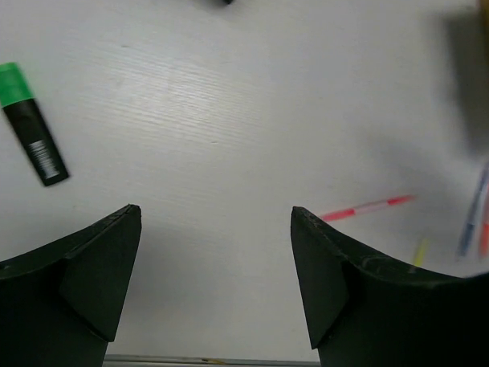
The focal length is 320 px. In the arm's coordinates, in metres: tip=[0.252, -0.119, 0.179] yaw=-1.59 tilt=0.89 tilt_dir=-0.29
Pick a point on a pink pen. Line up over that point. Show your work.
Pink pen: pixel (377, 205)
Where the gripper would land: (166, 188)
Offset right in the picture ≈ 0.256 m
Offset up in the picture ≈ -0.025 m
Picture right, in the arm's axes = (cos(yaw), sin(yaw)) = (cos(-1.59), sin(-1.59)) = (-0.019, -1.000)
Picture up, in the arm's axes = (-sin(yaw), cos(yaw)) = (1.000, -0.019)
Move = offset right * picture right + offset up * picture up = 0.256 * (-0.019, -1.000) + (-0.025) * (1.000, -0.019) = (-0.030, -0.256) m
Goal = tip + move = (0.252, -0.119) + (-0.030, -0.256) = (0.222, -0.375) m
Length of the move = sqrt((-0.030)^2 + (-0.256)^2) = 0.258 m
Lined up already (within 0.02 m)? 0.258 >= 0.02, so no
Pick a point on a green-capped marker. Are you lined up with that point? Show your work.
Green-capped marker: pixel (8, 82)
Where the gripper would land: (166, 188)
Offset right in the picture ≈ -0.131 m
Offset up in the picture ≈ 0.091 m
Picture right, in the arm's axes = (cos(yaw), sin(yaw)) = (cos(-1.59), sin(-1.59)) = (-0.019, -1.000)
Picture up, in the arm's axes = (-sin(yaw), cos(yaw)) = (1.000, -0.019)
Move = offset right * picture right + offset up * picture up = -0.131 * (-0.019, -1.000) + 0.091 * (1.000, -0.019) = (0.093, 0.129) m
Goal = tip + move = (0.252, -0.119) + (0.093, 0.129) = (0.345, 0.010) m
Length of the move = sqrt(0.093^2 + 0.129^2) = 0.159 m
Lined up (within 0.02 m)? 0.159 >= 0.02, so no
